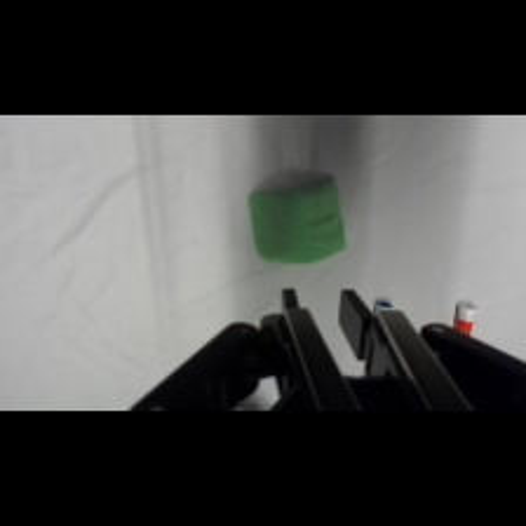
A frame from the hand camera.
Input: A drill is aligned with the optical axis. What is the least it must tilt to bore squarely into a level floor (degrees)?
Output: 14
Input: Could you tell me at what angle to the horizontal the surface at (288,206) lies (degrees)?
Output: 15
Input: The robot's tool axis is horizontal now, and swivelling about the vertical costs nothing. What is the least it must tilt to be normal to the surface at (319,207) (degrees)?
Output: 66
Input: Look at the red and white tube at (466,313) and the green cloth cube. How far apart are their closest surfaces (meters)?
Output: 0.159
